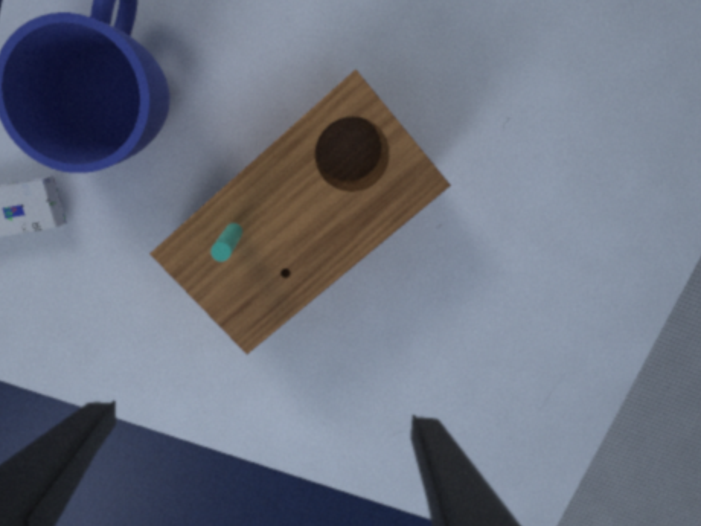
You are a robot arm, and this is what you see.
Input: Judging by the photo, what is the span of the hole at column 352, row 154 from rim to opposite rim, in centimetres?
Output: 4
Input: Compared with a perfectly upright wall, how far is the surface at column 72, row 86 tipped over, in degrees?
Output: 90
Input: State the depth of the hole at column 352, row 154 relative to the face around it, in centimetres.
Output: 4
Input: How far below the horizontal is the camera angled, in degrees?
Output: 75
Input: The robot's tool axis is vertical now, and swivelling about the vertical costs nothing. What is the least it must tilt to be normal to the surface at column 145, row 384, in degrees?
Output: 0
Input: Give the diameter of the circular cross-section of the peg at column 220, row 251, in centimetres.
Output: 1
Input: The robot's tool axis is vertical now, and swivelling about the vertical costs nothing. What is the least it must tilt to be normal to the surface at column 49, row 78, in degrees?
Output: 83
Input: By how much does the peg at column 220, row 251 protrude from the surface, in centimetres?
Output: 4
